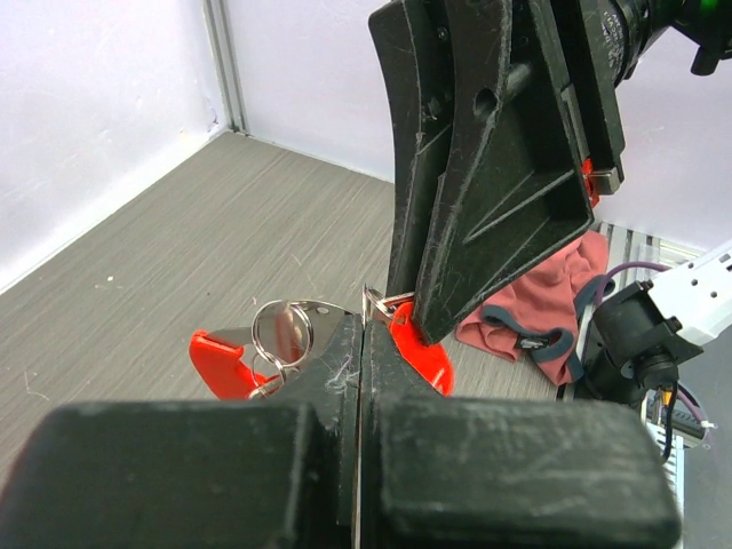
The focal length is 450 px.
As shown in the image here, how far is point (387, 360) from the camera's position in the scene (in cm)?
10.3

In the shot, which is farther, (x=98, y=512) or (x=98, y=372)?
(x=98, y=372)

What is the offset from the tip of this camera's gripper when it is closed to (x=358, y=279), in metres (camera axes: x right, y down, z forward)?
(-0.009, -0.013, 0.483)

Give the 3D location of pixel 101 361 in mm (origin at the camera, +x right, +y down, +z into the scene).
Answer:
(-317, 102, 531)

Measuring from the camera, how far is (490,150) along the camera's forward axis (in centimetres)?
14.7

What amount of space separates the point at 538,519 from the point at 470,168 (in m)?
0.126

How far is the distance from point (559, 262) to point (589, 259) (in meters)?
0.101

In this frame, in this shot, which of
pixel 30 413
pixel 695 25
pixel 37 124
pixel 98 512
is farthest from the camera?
pixel 37 124

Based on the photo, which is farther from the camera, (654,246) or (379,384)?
(654,246)

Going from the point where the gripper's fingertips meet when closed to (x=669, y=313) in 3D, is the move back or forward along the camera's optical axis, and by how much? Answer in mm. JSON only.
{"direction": "forward", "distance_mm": 256}

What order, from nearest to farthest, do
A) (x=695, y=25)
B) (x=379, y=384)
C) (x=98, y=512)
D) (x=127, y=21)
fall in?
(x=98, y=512)
(x=379, y=384)
(x=695, y=25)
(x=127, y=21)

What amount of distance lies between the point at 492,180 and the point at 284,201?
62.4 centimetres

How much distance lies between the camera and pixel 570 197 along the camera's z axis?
0.537ft

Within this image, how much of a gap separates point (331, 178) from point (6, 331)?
1.690 feet

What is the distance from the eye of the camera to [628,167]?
25.82 inches

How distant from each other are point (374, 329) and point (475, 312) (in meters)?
0.469

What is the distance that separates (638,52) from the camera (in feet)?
0.596

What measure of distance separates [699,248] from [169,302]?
0.786m

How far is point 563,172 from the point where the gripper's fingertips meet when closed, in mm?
91

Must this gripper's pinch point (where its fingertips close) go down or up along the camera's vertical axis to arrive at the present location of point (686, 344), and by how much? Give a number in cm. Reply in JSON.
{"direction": "down", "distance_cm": 4.6}

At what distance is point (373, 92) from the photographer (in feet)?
2.467

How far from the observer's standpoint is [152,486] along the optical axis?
3.1 cm

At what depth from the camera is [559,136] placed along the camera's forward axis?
151mm

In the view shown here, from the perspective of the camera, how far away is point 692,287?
401 millimetres

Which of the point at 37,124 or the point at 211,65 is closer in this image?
the point at 37,124

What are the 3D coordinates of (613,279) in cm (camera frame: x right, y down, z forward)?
(35.6, 0.4, 64.0)

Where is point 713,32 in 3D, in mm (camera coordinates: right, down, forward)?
(151, -106, 193)
